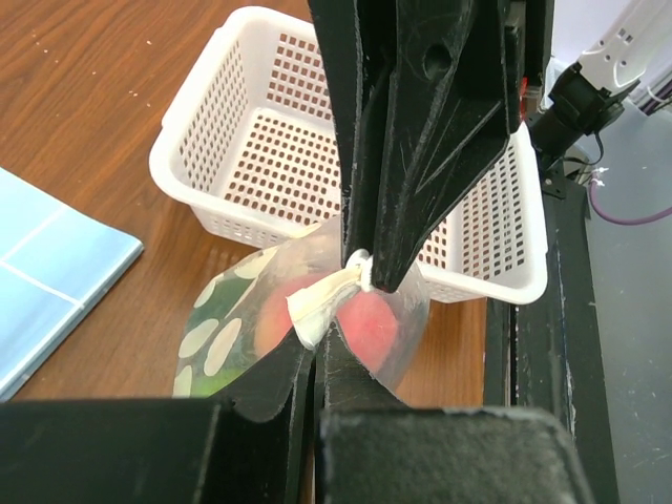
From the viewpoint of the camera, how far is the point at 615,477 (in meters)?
0.400

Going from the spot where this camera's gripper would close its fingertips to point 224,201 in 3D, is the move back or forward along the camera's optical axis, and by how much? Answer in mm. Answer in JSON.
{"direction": "forward", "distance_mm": 155}

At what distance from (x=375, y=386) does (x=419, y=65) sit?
0.288 feet

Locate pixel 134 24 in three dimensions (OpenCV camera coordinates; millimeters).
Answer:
(-263, -291, 511)

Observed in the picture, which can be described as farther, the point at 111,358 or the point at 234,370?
the point at 111,358

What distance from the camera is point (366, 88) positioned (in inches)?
5.10

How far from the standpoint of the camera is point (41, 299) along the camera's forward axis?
32.2 centimetres

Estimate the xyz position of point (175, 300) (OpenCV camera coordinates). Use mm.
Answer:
(-148, 40, 361)

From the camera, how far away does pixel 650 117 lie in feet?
2.567

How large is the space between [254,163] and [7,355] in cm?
27.8

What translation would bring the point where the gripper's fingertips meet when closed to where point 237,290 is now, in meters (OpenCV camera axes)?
(-0.053, -0.004, 0.091)

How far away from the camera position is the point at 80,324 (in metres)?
0.329

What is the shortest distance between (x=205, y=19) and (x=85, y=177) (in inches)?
11.97

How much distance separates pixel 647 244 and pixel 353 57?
64.9 cm

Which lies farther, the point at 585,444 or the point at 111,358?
the point at 585,444

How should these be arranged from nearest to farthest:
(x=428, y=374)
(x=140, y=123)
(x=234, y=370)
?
(x=234, y=370) → (x=428, y=374) → (x=140, y=123)

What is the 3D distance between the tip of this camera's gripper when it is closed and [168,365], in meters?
0.239

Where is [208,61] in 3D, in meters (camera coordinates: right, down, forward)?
(-0.123, -0.177, 0.370)

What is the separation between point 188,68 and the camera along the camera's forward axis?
0.502m

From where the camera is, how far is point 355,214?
145 millimetres

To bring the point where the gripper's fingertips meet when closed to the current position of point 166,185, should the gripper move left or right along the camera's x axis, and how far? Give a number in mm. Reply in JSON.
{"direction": "left", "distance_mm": 120}

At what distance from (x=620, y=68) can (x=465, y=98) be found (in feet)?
1.495

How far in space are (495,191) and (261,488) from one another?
1.503 feet

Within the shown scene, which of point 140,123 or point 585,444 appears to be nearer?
point 585,444

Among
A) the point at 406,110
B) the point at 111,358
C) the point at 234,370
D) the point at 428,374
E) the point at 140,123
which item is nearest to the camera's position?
the point at 406,110

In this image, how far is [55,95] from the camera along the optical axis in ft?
1.398

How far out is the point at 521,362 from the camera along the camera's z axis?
0.437 m
